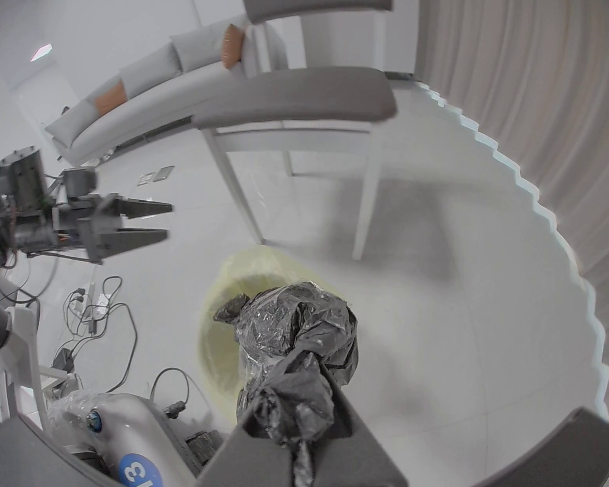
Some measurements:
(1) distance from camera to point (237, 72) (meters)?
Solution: 1.122 m
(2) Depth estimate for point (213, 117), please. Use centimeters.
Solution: 32.2 cm
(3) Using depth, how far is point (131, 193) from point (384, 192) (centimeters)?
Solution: 148.7 cm
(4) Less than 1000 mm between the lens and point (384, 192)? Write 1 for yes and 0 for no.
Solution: 1
